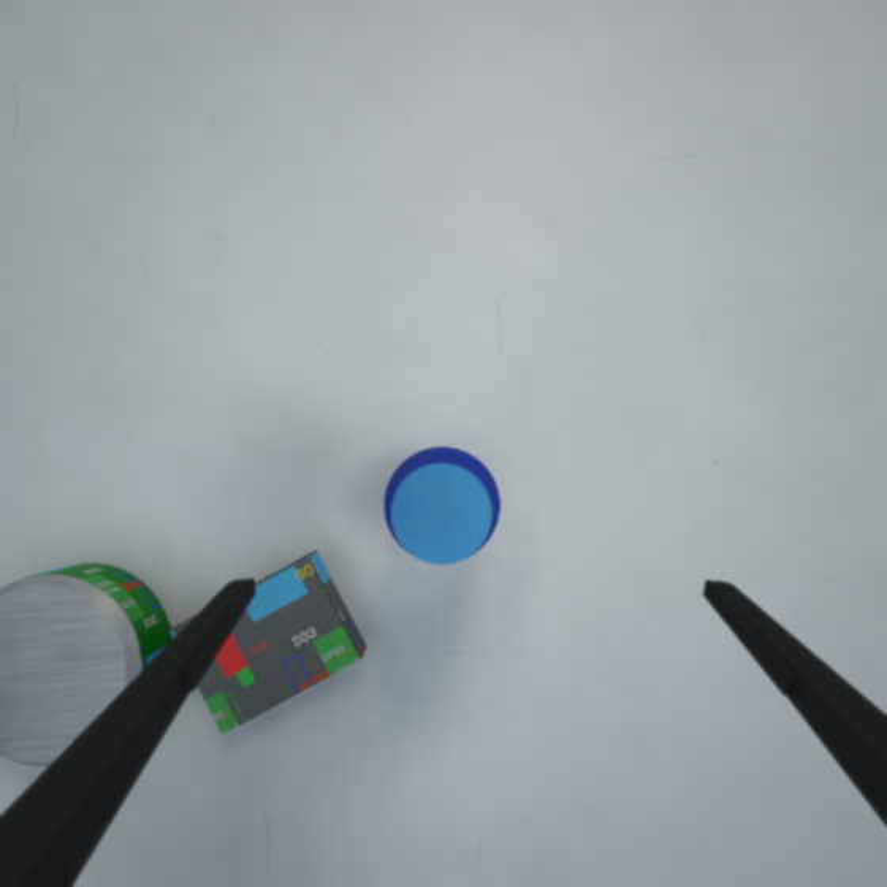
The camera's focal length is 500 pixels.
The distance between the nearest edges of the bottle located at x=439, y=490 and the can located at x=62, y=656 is 5.1 inches.
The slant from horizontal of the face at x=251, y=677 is 0°.
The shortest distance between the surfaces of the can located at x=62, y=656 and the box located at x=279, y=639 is 0.2 inches.
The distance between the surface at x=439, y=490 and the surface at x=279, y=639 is 5.6 inches.
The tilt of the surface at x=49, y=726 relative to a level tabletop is 0°.
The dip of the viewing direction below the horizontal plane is 87°.
